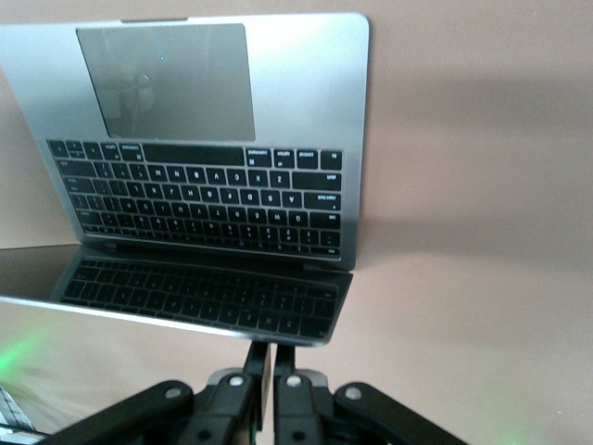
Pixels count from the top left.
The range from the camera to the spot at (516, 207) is 28.0 cm.
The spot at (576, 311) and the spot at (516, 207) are 12.4 cm apart.
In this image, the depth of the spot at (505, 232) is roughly 29.2 cm.
